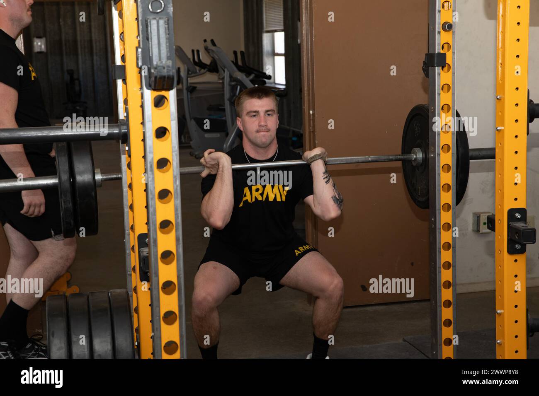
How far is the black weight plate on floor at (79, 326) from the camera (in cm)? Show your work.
Edges: (77, 293), (81, 359)
Physical size ≈ 18.8 cm
Apparent size = √((81 - 77)² + (359 - 293)²) = 66 px
Focal length ≈ 590 px
Distance from the camera = focal length · physical size / apparent size = 590 · 18.8 / 66 = 168.1 cm
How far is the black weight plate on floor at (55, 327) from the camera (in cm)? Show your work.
Edges: (55, 295), (58, 359)
Physical size ≈ 18.3 cm
Apparent size = √((58 - 55)² + (359 - 295)²) = 64 px
Distance from the camera = focal length · physical size / apparent size = 590 · 18.3 / 64 = 168.7 cm
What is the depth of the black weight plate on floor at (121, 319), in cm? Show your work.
Edges: (118, 289), (125, 359)
Physical size ≈ 20.2 cm
Apparent size = √((125 - 118)² + (359 - 289)²) = 70 px
Distance from the camera = focal length · physical size / apparent size = 590 · 20.2 / 70 = 170.3 cm
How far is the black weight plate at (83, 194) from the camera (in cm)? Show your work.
Edges: (81, 140), (87, 236)
Physical size ≈ 26.8 cm
Apparent size = √((87 - 81)² + (236 - 140)²) = 96 px
Distance from the camera = focal length · physical size / apparent size = 590 · 26.8 / 96 = 164.7 cm
